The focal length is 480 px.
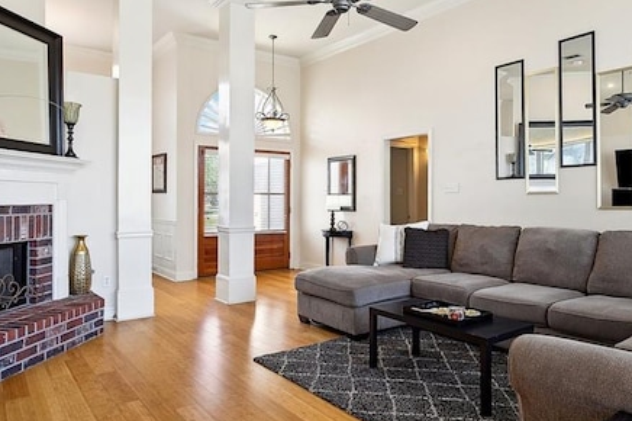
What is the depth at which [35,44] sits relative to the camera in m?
4.18

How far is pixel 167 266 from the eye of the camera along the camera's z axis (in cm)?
744

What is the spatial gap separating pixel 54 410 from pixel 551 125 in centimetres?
459

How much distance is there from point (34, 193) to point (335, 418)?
305 centimetres

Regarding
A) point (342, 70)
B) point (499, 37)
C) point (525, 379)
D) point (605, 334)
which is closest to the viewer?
point (525, 379)

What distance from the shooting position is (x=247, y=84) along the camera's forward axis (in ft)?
18.7

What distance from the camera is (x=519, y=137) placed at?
484 centimetres

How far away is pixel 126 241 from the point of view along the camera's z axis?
494 centimetres

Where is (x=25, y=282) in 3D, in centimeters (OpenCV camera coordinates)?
(-237, 58, 413)

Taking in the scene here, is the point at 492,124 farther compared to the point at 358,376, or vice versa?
the point at 492,124

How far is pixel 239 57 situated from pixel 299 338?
3.32 m

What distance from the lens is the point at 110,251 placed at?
4.94 meters

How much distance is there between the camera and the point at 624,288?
3.52 metres

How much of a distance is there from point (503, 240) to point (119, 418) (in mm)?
3466

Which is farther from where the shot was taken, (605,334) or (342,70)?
(342,70)

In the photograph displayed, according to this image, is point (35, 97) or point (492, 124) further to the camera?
point (492, 124)

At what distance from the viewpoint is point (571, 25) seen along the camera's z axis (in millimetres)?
4391

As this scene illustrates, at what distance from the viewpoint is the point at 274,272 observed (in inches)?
315

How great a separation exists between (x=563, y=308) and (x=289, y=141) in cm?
570

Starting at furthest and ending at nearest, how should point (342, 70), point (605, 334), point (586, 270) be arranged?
point (342, 70), point (586, 270), point (605, 334)

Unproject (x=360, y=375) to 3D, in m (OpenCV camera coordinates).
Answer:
(0.31, 1.12, 3.29)

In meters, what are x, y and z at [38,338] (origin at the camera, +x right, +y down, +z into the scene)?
(-1.98, 0.92, 3.62)

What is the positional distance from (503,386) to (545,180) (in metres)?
2.37
